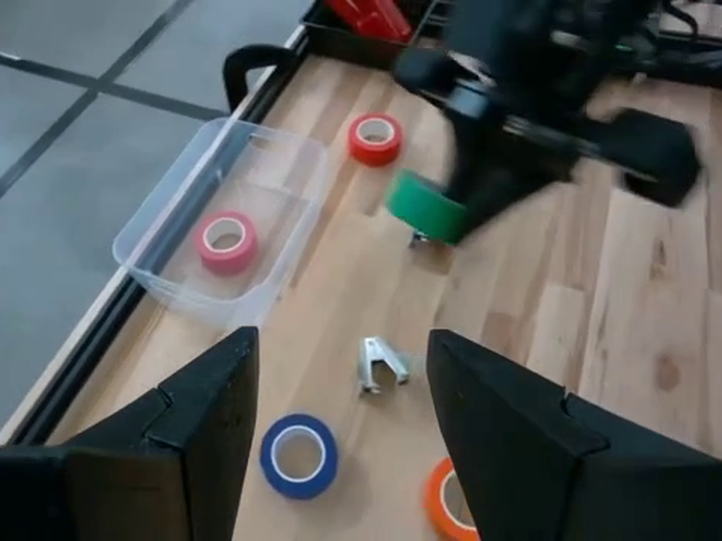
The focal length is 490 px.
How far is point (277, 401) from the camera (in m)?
0.43
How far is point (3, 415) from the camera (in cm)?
133.0
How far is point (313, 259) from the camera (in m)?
0.50
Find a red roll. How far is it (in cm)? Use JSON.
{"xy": [226, 260], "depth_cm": 48.1}
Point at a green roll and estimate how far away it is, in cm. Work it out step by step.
Pixel: (415, 203)
Opposite edges: (392, 186), (461, 229)
Size in the image = √((461 - 392)² + (229 - 186)²) = 81 px
Physical size ≈ 5.1 cm
Depth = focal length · physical size / size in the image = 490 · 5.1 / 81 = 30.9 cm
